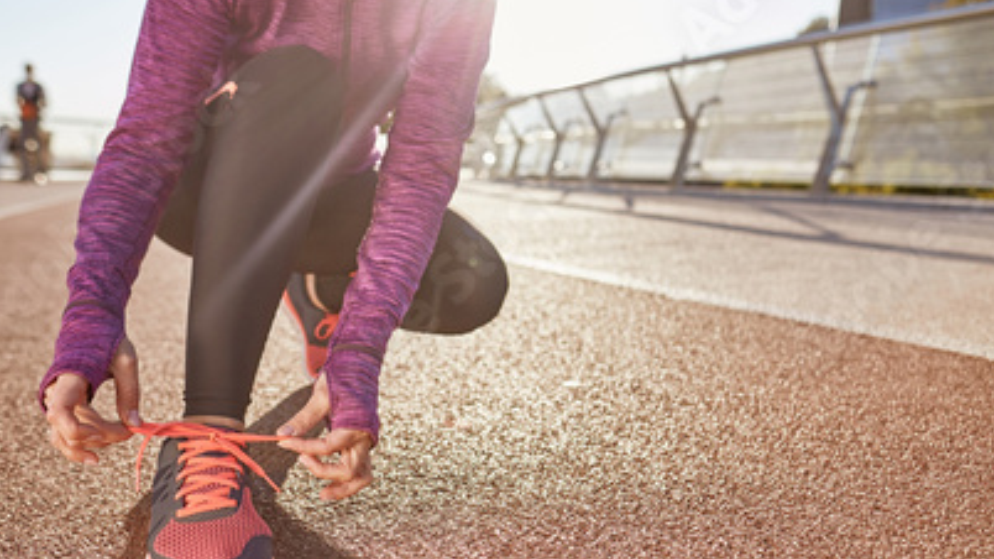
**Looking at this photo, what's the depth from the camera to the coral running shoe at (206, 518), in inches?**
I'd estimate 28.5 inches.

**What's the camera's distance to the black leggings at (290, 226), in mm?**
It's 851 millimeters away.

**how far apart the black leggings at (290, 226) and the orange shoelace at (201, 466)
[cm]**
They're about 22.7 centimeters apart.

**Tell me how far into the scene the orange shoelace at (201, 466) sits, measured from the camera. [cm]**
Looks like 75.2 centimeters.

